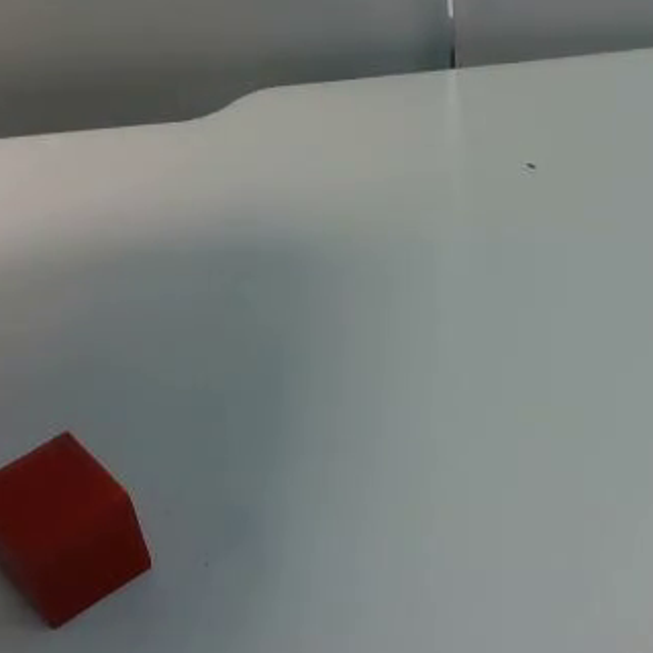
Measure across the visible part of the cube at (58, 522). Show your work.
Actual size ≈ 6.6 cm
Edge pixels: (22, 458), (101, 596)
Size in the image = sqrt((101 - 22)^2 + (596 - 458)^2) = 159 px
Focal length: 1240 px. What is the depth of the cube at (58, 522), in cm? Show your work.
Distance = focal length * actual size / size in the image = 1240 * 6.6 / 159 = 51.5 cm
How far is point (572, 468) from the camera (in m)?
0.567
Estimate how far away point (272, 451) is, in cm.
58.5
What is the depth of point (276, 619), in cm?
51.8
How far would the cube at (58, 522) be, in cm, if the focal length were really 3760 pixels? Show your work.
Distance = focal length * actual size / size in the image = 3760 * 6.6 / 159 = 156.1 cm
